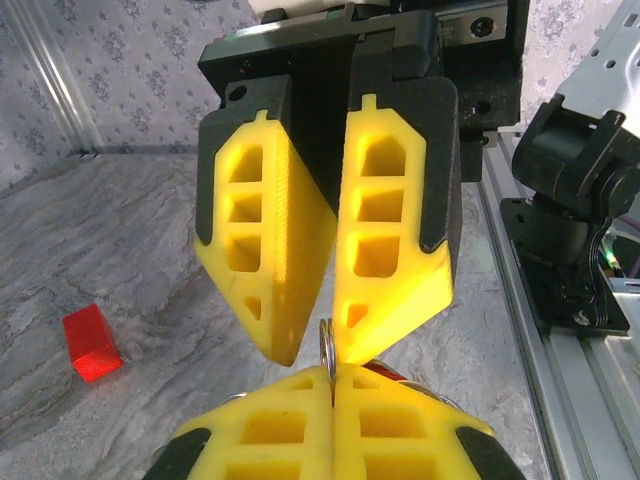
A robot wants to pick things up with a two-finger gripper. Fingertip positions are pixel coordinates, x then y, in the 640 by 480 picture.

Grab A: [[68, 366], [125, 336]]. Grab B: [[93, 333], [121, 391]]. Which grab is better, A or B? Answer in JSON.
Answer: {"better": "A", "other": "finger_hits_object"}

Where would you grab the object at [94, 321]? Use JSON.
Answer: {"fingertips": [[64, 363], [126, 332]]}

